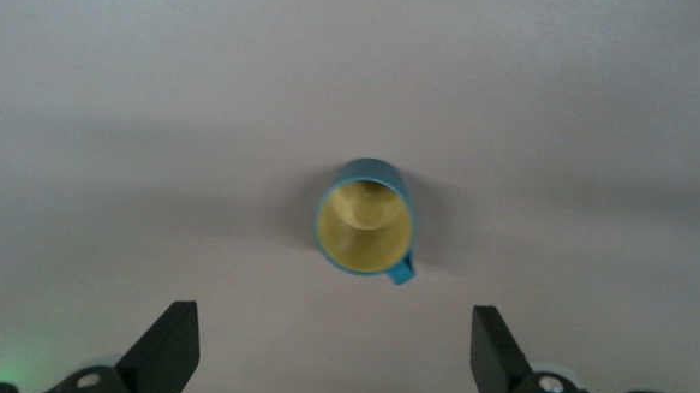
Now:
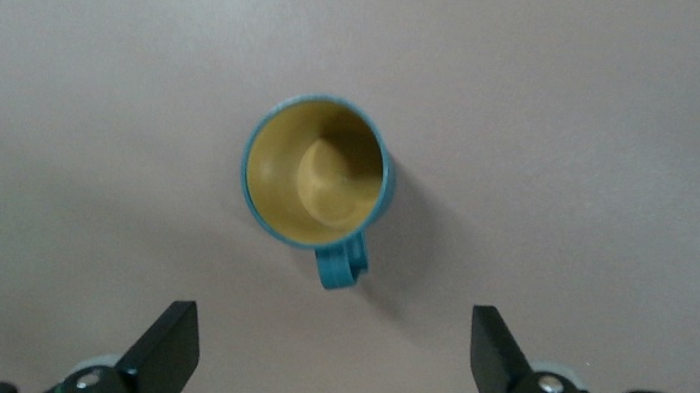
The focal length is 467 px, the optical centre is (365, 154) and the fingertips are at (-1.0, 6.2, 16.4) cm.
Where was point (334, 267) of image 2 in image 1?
[400, 273]
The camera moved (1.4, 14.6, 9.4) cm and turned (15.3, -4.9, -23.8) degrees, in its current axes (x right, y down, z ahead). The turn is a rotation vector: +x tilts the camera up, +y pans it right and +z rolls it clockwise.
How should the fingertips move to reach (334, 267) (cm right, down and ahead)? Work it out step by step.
In image 1: (400, 273)
Lens distortion: small
With the camera's turn undone = (400, 273) rotated by (-15.3, 4.9, 23.8) degrees = (361, 430)
Parallax in y = 430 - 267 = 163 px
Pixels from centre = 430 - 154 = 276 px
Depth = (focal length × move down - pixels from centre × move ahead) / parallax = (467 × 14.6 - 276 × 9.4) / 163 = (6818.2 - 2594.4) / 163 = 4223.8 / 163 = 25.9 cm
Right of the camera = (x - centre x) × depth / focal length = (334 - 365) × 25.9 / 467 = -1.7 cm
Down from the camera = (y - centre y) × depth / focal length = (267 - 154) × 25.9 / 467 = 6.3 cm
From the fingertips = (right, down, depth) - fingertips = (-1.7, 6.3, 25.9) - (-1.0, 6.2, 16.4) = (-0.7, 0.1, 9.5) cm
Would closing now pinch that exact spot? no
